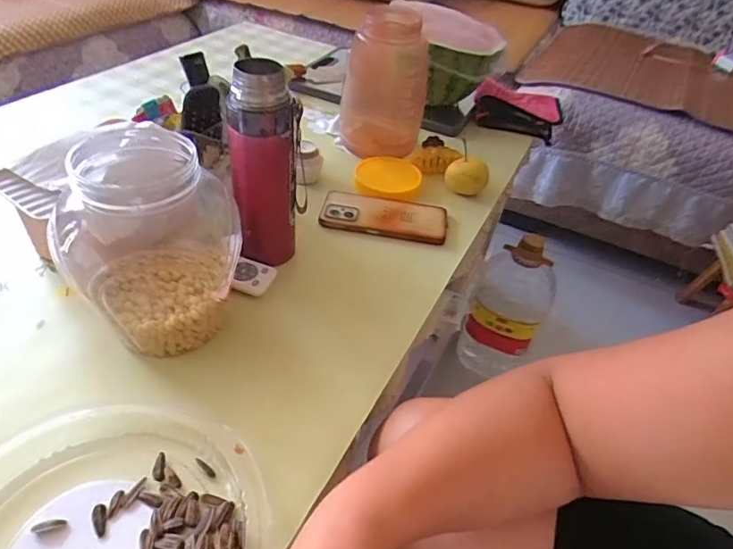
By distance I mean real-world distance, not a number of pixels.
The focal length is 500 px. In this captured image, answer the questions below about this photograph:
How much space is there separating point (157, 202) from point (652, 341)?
356mm

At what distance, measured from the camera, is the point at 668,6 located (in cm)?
165.9

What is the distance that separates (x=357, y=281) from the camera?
574 mm

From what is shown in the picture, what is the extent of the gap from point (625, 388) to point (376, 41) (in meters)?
0.534

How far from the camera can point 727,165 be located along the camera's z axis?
115.4cm

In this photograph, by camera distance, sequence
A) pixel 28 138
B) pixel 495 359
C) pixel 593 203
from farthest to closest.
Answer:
pixel 593 203 > pixel 495 359 > pixel 28 138

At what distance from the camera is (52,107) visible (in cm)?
80.2

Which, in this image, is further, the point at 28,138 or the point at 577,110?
the point at 577,110

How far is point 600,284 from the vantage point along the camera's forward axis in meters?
1.395

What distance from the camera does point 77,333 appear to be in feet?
1.555

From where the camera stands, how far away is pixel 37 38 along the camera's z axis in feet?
3.909

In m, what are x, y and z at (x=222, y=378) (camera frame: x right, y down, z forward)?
(-0.134, 0.096, 0.462)

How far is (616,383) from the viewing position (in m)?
0.326

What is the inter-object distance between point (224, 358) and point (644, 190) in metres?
1.160

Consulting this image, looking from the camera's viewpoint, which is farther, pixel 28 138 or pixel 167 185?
pixel 28 138

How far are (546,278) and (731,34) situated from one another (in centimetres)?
119.6

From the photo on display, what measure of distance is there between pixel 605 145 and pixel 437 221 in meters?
0.816

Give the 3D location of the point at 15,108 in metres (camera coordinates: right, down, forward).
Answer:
(-0.566, -0.268, 0.800)

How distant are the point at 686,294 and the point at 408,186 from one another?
1.017 metres

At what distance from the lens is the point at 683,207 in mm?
1241

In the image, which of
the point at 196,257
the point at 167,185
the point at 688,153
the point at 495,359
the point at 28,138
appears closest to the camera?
the point at 167,185

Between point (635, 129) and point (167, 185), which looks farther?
point (635, 129)

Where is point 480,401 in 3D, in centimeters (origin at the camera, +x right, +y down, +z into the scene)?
(8.2, 9.1, 36.1)
